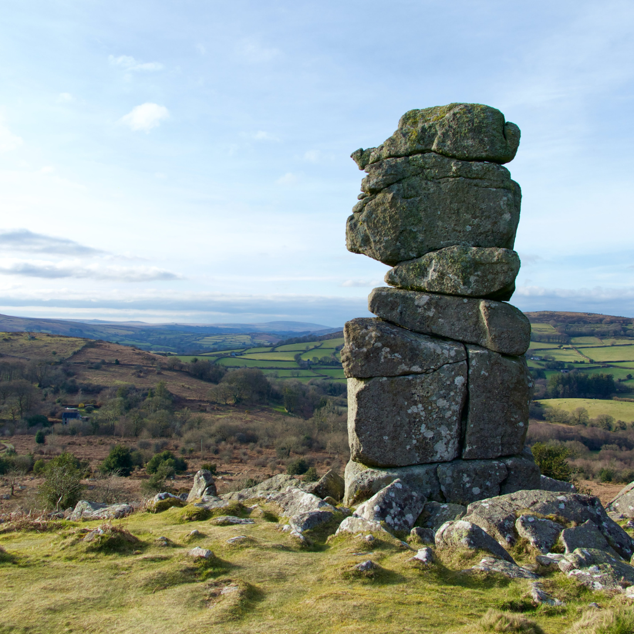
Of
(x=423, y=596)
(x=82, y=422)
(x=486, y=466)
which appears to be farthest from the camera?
(x=82, y=422)

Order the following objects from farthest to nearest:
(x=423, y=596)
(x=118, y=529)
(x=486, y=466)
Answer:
(x=486, y=466) > (x=118, y=529) > (x=423, y=596)

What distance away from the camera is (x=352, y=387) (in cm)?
1149

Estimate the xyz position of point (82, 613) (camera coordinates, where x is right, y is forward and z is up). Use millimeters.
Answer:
(-2744, 5203, -3465)

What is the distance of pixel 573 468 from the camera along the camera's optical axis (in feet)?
79.8

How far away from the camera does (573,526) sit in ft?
25.4

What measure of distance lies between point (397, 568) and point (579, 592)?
2.36 m

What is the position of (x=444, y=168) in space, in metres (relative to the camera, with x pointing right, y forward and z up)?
(3.26, 11.42, 3.82)

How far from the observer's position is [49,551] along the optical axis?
707 cm

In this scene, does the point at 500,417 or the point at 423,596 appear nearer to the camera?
the point at 423,596

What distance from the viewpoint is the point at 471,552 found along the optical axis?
6.70m

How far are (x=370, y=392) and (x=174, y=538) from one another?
17.4 feet

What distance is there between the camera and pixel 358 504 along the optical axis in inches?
412

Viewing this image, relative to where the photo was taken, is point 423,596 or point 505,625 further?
point 423,596

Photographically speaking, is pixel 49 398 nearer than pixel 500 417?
No

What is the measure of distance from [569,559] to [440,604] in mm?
2355

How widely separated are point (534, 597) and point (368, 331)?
6.52 m

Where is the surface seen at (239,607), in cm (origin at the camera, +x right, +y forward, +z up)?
(-93, 538, -352)

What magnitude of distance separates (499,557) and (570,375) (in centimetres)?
7835

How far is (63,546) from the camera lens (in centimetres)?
718

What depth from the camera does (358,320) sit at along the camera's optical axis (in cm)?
1134

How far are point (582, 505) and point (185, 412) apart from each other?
204ft

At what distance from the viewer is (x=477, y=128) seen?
37.1ft
